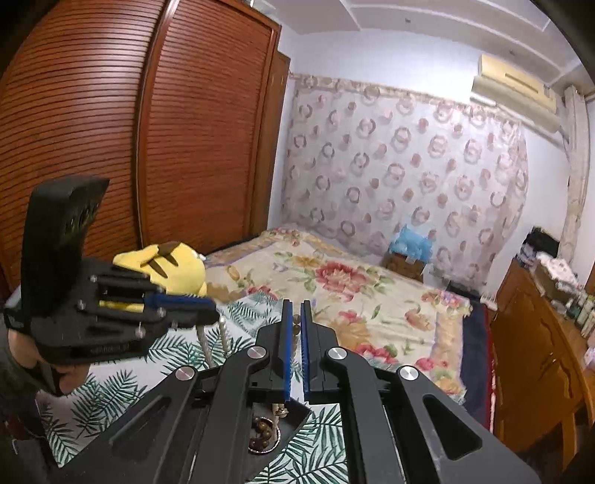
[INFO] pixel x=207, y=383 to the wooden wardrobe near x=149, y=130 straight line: 96.1 cm
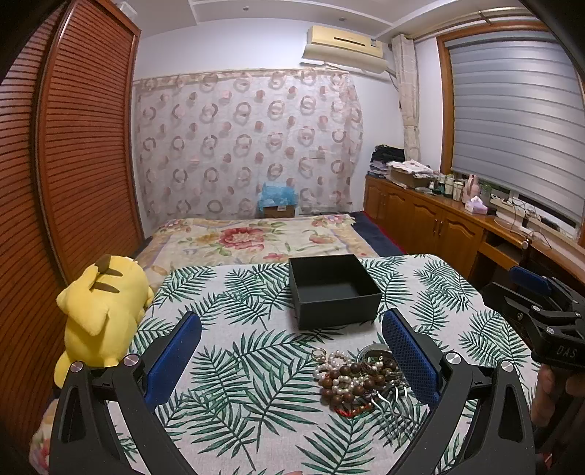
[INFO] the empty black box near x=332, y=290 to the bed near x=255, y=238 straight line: 95.2 cm
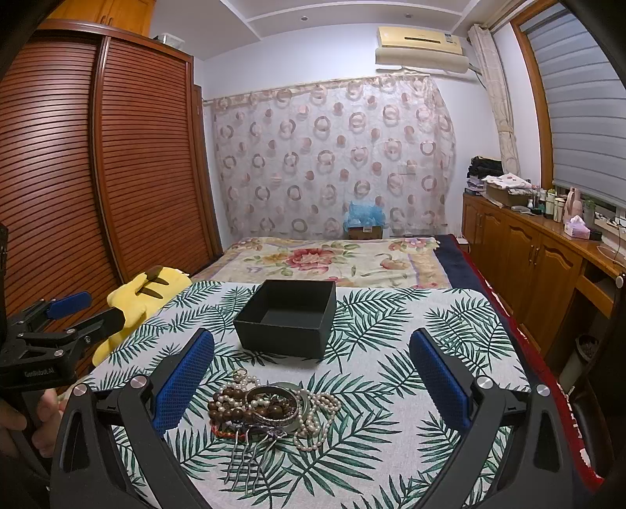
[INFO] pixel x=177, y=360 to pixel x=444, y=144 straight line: 237.2 cm
